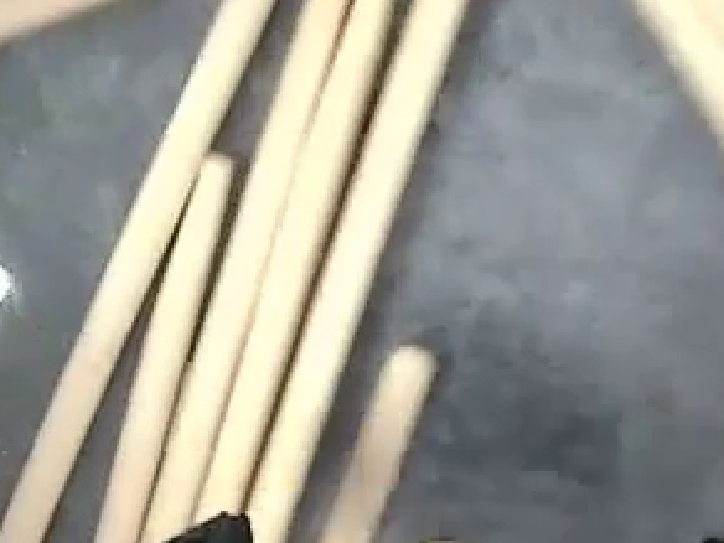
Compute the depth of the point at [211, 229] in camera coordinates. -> about 14.0 centimetres
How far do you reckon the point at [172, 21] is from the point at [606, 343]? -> about 6.7 centimetres
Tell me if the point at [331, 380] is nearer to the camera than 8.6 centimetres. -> no
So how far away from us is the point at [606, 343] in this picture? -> about 14.3 centimetres
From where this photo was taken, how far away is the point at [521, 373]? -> about 14.4 centimetres
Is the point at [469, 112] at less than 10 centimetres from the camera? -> no
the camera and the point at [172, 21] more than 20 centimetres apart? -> no
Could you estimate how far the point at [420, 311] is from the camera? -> about 14.3 centimetres
